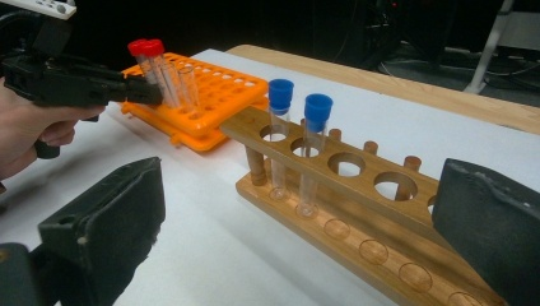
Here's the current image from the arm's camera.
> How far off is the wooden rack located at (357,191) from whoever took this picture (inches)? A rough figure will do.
6 inches
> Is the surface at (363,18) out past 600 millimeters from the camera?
yes
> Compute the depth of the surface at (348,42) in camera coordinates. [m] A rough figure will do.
1.51 meters
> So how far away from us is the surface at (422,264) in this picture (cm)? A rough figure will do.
19 centimeters
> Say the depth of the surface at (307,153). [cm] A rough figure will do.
18 centimeters
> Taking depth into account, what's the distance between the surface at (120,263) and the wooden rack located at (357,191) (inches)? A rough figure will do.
5 inches
